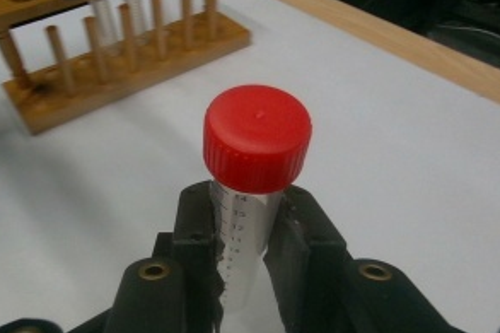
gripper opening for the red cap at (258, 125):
2 centimeters
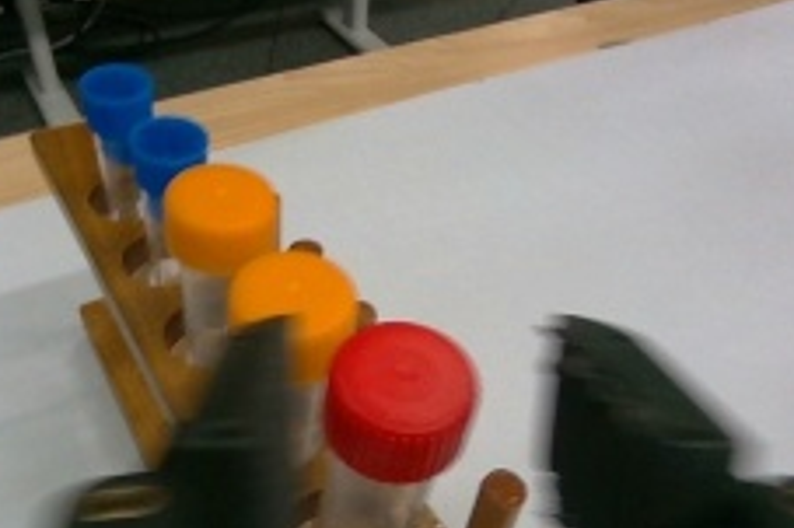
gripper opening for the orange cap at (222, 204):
2 centimeters
